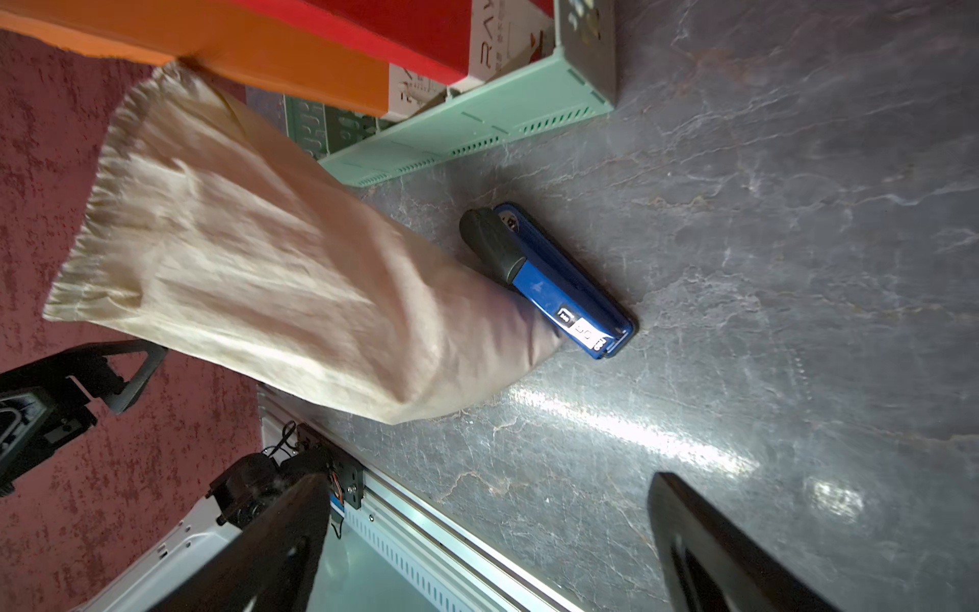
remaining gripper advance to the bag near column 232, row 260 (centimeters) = 12
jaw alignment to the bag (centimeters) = 15 left, then 2 up
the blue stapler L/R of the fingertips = right
